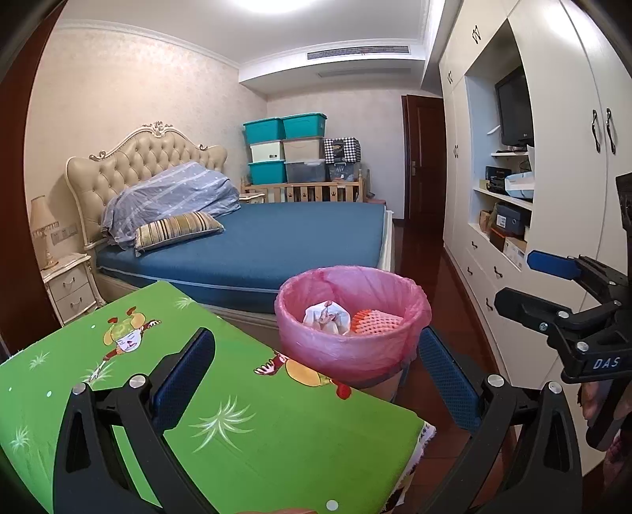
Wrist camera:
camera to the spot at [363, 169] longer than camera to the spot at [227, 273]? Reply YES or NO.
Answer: YES
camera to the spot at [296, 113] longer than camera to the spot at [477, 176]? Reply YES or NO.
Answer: YES
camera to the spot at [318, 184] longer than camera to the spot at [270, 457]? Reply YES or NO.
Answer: YES
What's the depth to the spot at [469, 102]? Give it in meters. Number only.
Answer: 1.34
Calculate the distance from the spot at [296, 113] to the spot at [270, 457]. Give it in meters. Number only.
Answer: 4.51
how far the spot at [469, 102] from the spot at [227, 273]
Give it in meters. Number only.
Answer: 2.06
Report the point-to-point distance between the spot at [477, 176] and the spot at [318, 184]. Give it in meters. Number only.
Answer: 2.05
